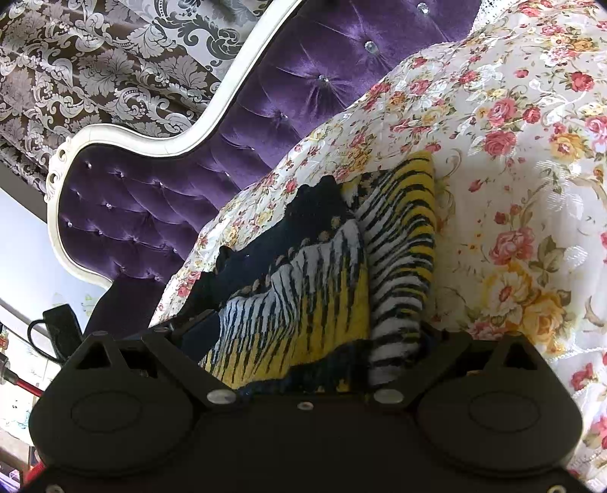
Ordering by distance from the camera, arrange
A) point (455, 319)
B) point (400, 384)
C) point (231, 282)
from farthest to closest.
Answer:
1. point (231, 282)
2. point (455, 319)
3. point (400, 384)

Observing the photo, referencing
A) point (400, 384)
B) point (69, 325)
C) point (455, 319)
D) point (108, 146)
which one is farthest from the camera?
point (108, 146)

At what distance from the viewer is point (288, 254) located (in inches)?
7.93

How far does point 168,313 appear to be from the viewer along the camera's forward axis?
537 millimetres

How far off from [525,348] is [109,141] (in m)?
0.788

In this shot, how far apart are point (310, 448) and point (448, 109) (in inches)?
9.23

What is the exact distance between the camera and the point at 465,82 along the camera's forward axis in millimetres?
182

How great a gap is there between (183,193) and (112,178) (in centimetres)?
21.8

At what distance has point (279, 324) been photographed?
6.43 inches

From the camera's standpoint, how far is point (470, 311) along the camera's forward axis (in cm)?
11.0

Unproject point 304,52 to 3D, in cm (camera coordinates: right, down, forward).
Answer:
(-0.4, -27.1, 32.2)

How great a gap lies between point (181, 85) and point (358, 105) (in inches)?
16.66

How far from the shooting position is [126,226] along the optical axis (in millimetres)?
637

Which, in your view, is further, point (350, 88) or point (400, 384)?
point (350, 88)

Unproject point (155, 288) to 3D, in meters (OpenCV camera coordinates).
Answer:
(-0.420, 0.108, 0.702)

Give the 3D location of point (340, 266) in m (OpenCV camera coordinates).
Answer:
(0.017, 0.008, 0.143)

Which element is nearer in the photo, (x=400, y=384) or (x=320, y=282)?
(x=400, y=384)

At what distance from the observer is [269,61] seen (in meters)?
0.351

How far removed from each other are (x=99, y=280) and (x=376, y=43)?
881 millimetres

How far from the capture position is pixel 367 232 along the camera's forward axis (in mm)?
146

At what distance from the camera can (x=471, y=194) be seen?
5.44 inches

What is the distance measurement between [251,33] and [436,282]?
1.399 ft

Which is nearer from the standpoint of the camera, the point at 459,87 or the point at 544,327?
the point at 544,327
